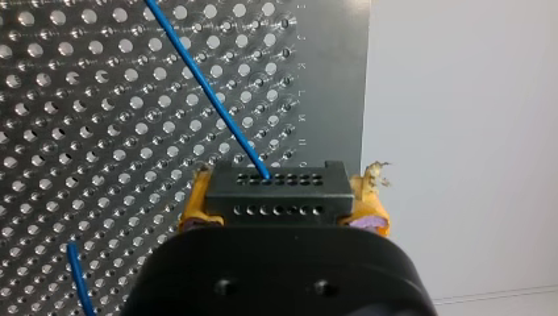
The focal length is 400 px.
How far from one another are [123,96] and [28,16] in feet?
0.256

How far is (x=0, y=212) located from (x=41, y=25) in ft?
0.522

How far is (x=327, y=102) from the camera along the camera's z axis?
31.4 cm

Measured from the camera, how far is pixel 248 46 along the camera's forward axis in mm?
291

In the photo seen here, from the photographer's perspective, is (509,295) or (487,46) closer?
(487,46)

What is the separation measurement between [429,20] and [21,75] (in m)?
0.342

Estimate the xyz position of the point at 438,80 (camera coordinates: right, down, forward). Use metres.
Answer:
(0.159, -0.088, 0.399)

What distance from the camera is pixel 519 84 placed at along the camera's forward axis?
40.9cm

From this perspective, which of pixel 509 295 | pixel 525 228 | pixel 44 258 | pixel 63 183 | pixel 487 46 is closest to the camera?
pixel 63 183

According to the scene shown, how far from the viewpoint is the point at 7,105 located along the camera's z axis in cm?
29.1

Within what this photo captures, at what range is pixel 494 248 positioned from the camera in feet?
1.660

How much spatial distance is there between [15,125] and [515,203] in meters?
0.517

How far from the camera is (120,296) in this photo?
0.373 meters

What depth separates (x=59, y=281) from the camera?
0.360 m

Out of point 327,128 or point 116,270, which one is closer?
point 327,128

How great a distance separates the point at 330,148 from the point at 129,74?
16.6 centimetres

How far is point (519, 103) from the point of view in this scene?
418 mm

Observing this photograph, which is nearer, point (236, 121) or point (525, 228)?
point (236, 121)

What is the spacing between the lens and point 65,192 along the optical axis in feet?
1.066

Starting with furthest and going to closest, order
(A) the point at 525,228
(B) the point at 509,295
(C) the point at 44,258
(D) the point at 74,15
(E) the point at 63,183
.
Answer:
(B) the point at 509,295, (A) the point at 525,228, (C) the point at 44,258, (E) the point at 63,183, (D) the point at 74,15

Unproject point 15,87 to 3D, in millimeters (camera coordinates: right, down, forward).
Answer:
(-191, -59, 286)

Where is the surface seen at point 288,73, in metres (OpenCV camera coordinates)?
(0.006, -0.073, 0.301)

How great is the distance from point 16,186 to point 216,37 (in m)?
0.200
